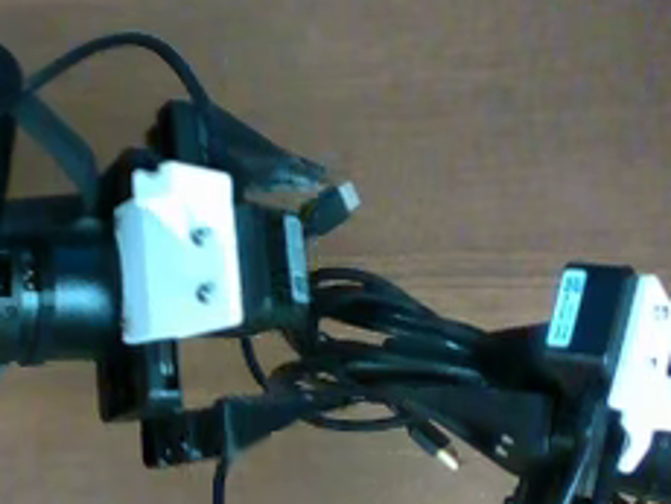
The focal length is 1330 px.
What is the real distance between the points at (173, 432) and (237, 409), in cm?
3.7
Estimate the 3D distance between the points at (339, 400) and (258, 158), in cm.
10.3
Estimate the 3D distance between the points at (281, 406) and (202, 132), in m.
0.111
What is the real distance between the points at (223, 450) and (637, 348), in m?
0.173
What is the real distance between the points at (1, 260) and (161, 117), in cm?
9.4
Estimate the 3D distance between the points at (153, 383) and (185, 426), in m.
0.032
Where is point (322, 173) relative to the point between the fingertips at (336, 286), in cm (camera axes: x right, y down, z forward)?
-0.6, -4.8, -0.3
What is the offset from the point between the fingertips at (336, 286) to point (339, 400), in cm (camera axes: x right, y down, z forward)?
-0.2, 4.6, -2.4
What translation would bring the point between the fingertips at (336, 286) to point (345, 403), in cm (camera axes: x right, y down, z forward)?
0.1, 4.8, -2.2
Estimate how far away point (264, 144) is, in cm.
53.9
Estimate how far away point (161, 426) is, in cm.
53.8
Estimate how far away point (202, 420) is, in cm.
51.3
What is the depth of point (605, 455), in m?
0.516
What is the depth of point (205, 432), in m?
0.510
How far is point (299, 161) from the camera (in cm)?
55.1
